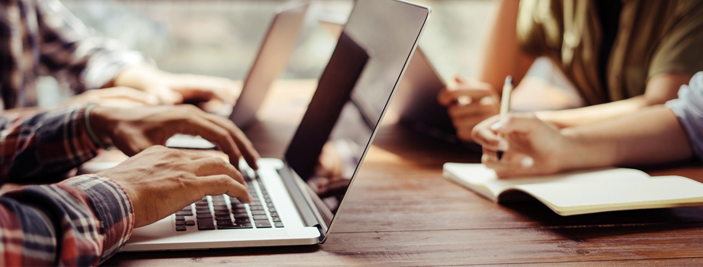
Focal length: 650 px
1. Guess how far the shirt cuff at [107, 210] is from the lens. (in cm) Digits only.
69.9
